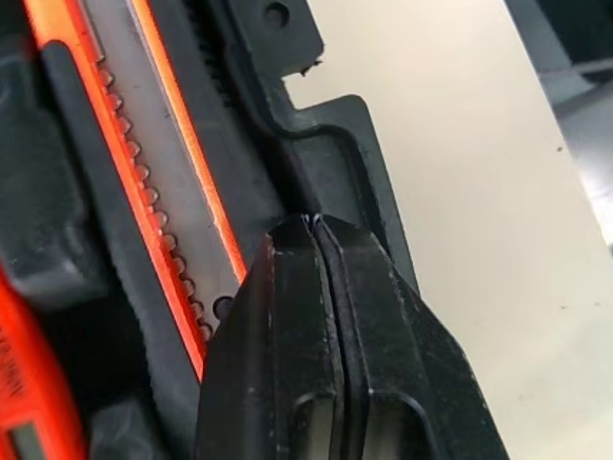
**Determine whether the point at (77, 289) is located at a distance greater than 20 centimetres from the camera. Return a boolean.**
false

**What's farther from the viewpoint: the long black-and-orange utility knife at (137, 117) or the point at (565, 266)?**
point at (565, 266)

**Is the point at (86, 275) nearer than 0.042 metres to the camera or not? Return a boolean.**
false

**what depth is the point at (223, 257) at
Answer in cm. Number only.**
10.2

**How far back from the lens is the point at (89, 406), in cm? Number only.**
10.3

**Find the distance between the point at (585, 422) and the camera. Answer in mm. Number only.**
128

